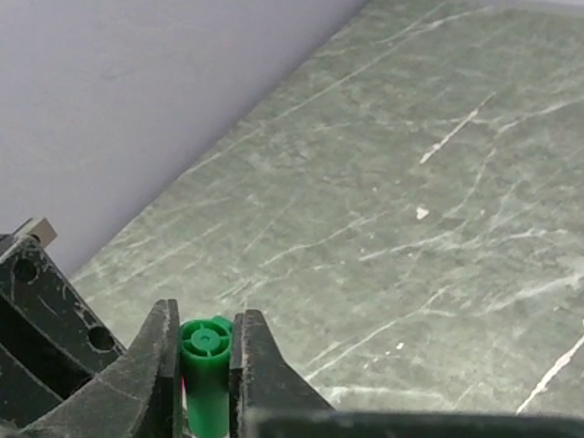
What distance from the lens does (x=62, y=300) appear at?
0.20 meters

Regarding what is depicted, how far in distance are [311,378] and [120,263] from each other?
319 millimetres

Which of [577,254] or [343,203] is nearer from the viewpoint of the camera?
[577,254]

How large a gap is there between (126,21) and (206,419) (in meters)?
0.65

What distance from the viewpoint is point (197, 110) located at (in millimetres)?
803

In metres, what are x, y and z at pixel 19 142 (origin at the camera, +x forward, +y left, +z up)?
(0.685, 0.303, 0.085)

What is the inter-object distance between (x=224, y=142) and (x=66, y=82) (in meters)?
0.20

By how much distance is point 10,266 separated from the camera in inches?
7.57

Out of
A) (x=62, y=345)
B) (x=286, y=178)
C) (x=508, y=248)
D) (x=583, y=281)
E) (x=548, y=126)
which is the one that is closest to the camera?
(x=62, y=345)

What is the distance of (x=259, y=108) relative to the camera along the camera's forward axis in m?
0.82

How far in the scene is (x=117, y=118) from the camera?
744 mm

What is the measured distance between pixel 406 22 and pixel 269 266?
374 millimetres

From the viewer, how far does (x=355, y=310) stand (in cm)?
54.0

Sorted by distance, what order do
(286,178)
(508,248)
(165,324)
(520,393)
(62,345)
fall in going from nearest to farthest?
(165,324), (62,345), (520,393), (508,248), (286,178)

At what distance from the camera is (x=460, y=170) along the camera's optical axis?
1.953 feet

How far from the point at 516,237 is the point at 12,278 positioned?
1.389 feet

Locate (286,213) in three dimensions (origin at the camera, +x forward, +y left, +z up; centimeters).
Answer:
(66.2, 0.7, 0.5)

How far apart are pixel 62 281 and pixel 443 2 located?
70.2cm

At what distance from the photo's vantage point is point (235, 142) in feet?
2.59

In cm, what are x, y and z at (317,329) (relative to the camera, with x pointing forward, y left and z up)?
(54.4, -2.1, -9.5)

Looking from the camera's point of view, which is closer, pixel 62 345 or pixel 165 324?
pixel 165 324

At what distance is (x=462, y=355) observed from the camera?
0.47m
